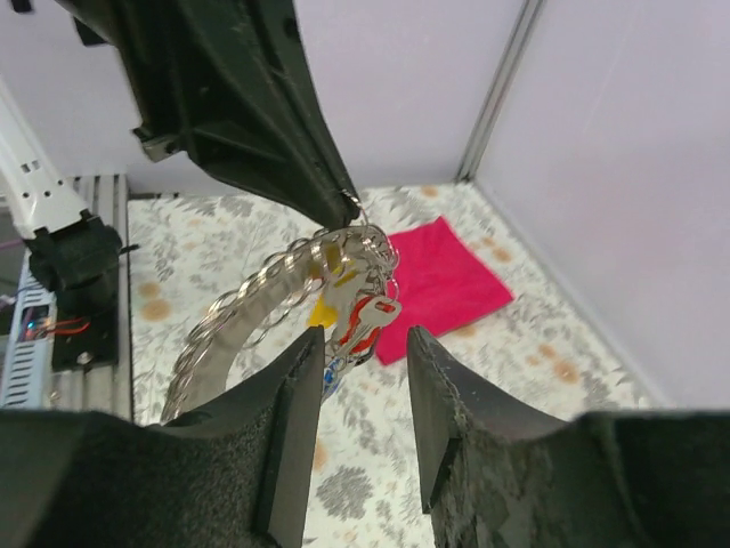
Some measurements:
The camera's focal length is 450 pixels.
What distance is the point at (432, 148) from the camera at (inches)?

In camera coordinates, the point at (432, 148) has a depth of 39 in.

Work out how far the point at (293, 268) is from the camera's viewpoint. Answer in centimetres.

The z-distance from the camera to the point at (293, 268) is 18 cm.

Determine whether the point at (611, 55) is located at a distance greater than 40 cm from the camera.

yes

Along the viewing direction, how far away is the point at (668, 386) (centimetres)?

The depth of the point at (668, 386) is 68 cm.

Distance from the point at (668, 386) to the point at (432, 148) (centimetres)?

The vector from the point at (432, 148) to the point at (668, 386) has a length of 64 cm.

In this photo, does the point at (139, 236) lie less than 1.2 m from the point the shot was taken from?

yes

